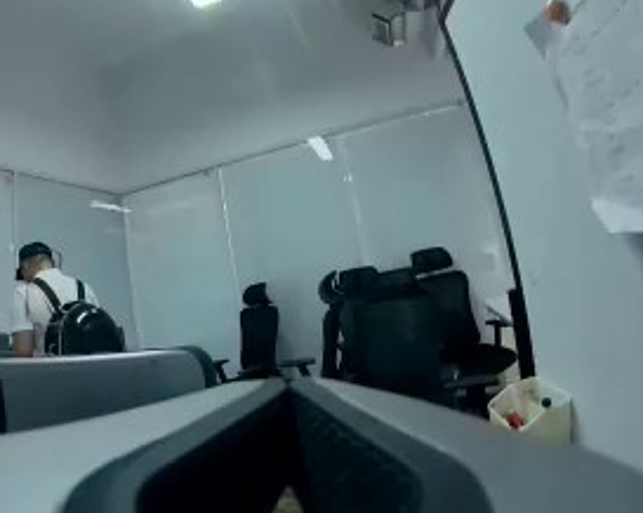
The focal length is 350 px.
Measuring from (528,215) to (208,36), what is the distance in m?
3.386

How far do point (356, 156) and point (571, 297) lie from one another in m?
2.520

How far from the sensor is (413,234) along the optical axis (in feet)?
9.035

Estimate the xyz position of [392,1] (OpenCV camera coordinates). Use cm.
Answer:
(62.3, -205.3, 245.3)

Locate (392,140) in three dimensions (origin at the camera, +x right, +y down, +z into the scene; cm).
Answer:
(58.6, -93.5, 277.6)

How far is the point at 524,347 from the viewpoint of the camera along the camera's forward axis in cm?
62.3

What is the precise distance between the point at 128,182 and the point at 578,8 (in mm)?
3671

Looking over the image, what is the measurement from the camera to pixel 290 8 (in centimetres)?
271.3

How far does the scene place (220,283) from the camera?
9.910ft

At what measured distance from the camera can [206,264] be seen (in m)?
3.052

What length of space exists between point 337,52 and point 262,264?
6.438 ft

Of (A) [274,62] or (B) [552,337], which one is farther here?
(A) [274,62]

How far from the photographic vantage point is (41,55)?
7.538 ft

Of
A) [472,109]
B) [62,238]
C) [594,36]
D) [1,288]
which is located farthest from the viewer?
[62,238]

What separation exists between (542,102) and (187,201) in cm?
309.8

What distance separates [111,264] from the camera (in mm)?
3024

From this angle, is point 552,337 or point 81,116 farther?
point 81,116

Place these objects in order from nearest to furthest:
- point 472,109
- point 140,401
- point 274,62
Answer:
point 140,401 → point 472,109 → point 274,62

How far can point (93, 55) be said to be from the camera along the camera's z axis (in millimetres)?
2623

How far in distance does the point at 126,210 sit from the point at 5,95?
155.0 centimetres

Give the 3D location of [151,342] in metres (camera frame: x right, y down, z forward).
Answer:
(-1.585, 0.848, 3.140)

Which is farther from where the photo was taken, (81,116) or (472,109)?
(81,116)

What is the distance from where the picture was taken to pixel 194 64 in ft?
9.739
